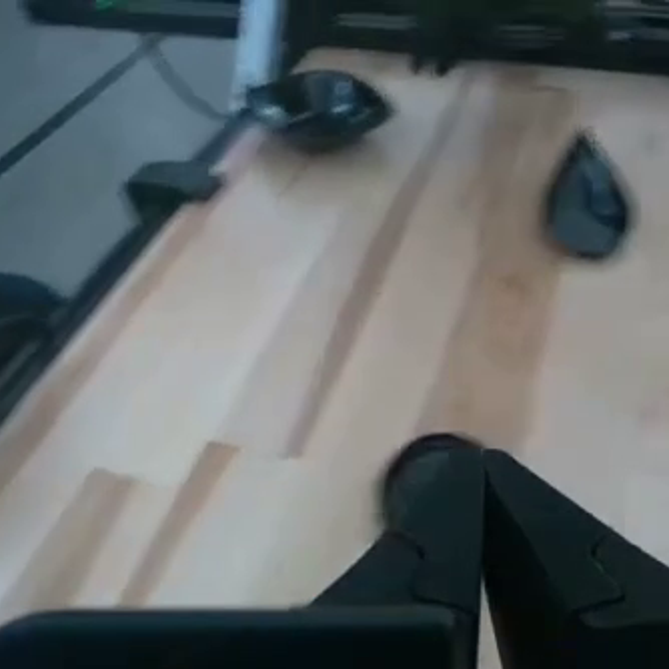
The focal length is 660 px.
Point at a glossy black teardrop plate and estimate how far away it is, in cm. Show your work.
Location: (587, 203)
Endpoints: (547, 221), (618, 182)
Span in pixels = sqrt((618 - 547)^2 + (221 - 182)^2) = 81 px
Real span: about 4.7 cm
Distance from the camera = focal length * real span / span in pixels = 660 * 4.7 / 81 = 38.3 cm
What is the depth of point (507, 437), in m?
0.283
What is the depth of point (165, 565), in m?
0.250
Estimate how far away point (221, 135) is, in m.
0.457
